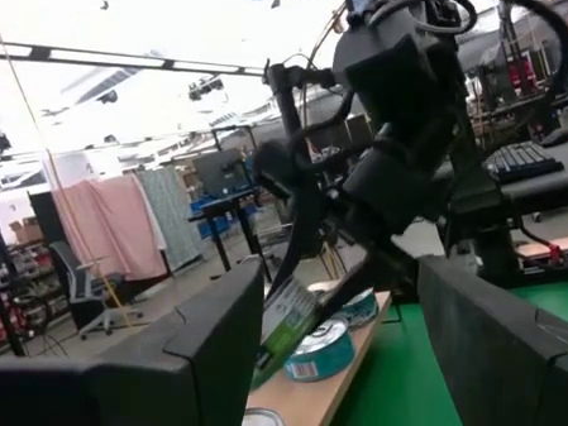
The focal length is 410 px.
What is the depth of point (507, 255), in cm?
58.9
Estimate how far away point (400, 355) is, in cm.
50.9
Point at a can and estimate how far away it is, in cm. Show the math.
Position in the image: (320, 358)
Opposite edges: (293, 380), (349, 332)
Apparent span = sqrt((349 - 293)^2 + (380 - 332)^2) = 74 px
True span: about 7.8 cm
Distance from the camera = focal length * true span / apparent span = 410 * 7.8 / 74 = 43.2 cm
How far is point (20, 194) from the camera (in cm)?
453.3
